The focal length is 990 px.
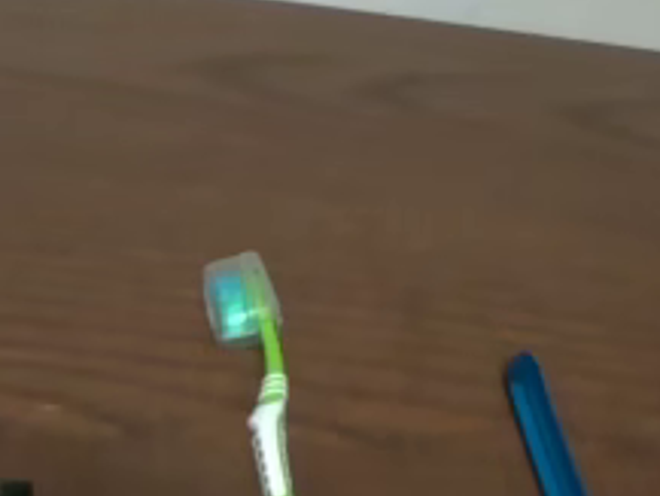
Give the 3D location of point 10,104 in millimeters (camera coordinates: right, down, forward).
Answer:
(-142, -66, 471)

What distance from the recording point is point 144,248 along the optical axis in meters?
0.40

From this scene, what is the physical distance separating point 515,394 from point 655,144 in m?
0.23

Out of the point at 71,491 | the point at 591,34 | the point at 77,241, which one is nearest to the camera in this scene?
the point at 71,491

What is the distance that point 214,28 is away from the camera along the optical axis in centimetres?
55.8

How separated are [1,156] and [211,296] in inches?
5.09

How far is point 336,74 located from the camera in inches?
20.95

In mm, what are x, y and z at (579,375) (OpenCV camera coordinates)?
(93, 48, 362)

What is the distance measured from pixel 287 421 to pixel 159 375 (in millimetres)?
46

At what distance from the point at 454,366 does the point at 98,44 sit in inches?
10.91

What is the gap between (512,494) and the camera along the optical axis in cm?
31.5

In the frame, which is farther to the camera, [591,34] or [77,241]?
[591,34]

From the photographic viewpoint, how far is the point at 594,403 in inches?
13.81

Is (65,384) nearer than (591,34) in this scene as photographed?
Yes

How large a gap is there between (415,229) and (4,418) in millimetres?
180

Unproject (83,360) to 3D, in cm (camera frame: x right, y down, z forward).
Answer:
(-7.9, 3.6, 34.6)

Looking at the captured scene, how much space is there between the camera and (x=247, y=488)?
30.9 cm

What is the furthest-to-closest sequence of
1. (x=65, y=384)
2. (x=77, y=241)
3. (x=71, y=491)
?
(x=77, y=241) > (x=65, y=384) > (x=71, y=491)

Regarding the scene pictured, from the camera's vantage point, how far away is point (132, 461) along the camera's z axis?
315 millimetres

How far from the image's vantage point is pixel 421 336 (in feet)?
1.22

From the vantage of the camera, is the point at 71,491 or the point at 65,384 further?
the point at 65,384

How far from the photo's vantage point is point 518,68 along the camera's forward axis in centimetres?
56.7

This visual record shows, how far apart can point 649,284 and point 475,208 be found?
0.09 meters
